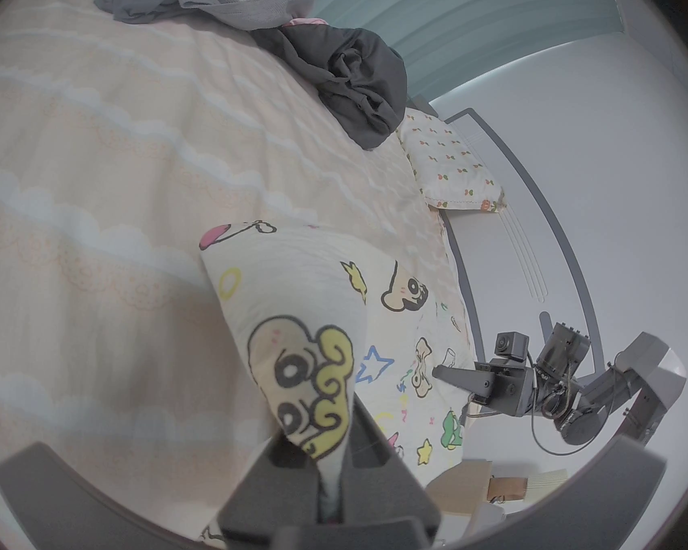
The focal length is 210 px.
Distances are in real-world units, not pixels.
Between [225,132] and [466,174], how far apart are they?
0.876 meters

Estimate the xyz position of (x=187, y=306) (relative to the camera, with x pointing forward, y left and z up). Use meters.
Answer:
(0.083, 0.074, -0.015)

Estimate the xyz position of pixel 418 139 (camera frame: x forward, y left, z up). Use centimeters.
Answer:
(77.5, -32.4, 57.1)

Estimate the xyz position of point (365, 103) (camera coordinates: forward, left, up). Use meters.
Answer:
(0.290, -0.040, 0.284)

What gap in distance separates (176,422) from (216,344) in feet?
0.136

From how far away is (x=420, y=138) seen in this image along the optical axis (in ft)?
2.567

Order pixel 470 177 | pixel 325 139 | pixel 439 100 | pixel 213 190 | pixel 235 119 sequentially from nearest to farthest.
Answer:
pixel 213 190 → pixel 235 119 → pixel 325 139 → pixel 470 177 → pixel 439 100

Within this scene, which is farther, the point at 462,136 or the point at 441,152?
the point at 462,136

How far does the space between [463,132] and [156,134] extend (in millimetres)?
1360

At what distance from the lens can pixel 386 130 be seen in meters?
0.366

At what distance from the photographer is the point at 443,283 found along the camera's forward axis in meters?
0.518

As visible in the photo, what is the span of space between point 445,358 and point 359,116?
0.402 m

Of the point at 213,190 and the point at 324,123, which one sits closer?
the point at 213,190

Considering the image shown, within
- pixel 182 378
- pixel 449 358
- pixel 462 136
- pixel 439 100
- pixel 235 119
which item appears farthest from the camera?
pixel 439 100

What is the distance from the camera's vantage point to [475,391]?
181 millimetres

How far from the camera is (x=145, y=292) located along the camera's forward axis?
0.229ft

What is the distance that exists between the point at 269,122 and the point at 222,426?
249 mm

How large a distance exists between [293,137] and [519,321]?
850 mm

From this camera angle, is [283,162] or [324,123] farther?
[324,123]

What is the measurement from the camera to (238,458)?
0.076 m

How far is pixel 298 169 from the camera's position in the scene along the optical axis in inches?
7.29

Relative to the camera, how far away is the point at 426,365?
0.175 m

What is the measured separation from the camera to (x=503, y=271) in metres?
0.696
